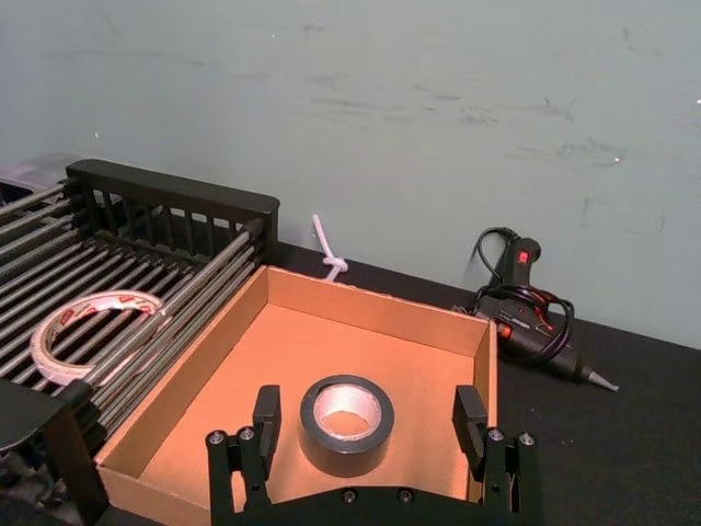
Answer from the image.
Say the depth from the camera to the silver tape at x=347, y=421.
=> 29.2 cm.
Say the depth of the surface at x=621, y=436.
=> 30.2 cm.
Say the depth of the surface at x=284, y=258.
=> 46.5 cm.
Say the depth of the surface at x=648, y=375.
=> 35.8 cm.
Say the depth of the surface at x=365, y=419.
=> 29.3 cm.
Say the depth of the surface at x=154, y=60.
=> 44.3 cm.
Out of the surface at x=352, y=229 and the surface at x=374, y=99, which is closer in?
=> The surface at x=374, y=99.
